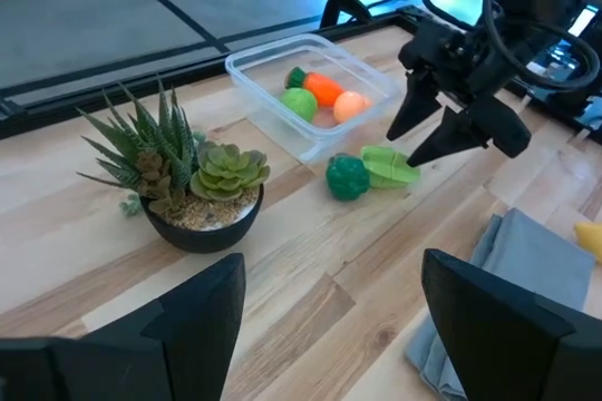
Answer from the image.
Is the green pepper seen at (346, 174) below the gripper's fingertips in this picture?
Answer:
No.
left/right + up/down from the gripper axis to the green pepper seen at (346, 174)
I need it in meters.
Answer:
Move the gripper 0.039 metres to the right and 0.045 metres down.
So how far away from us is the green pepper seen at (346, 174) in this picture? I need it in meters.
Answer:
It's about 0.382 metres away.
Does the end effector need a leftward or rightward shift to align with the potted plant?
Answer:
My answer: left.
